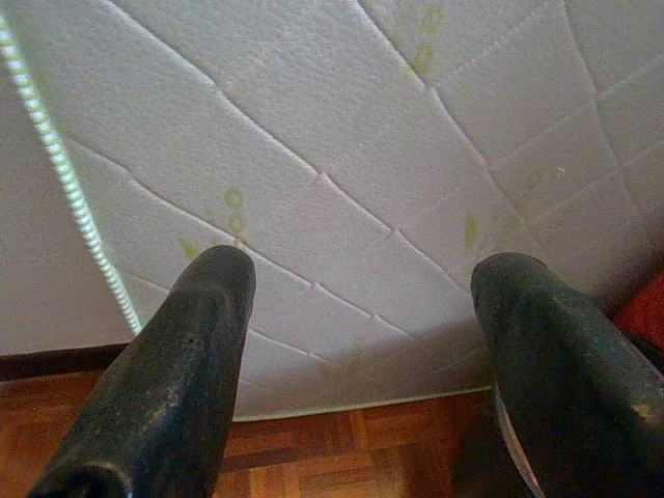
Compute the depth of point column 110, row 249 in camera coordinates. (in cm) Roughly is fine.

30 cm

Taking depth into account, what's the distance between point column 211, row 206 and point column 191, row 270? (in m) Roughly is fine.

0.21 m

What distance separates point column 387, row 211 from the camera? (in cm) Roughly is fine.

32 cm

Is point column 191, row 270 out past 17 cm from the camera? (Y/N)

N

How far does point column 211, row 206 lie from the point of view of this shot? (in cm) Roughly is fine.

29 cm

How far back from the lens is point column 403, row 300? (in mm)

414 mm

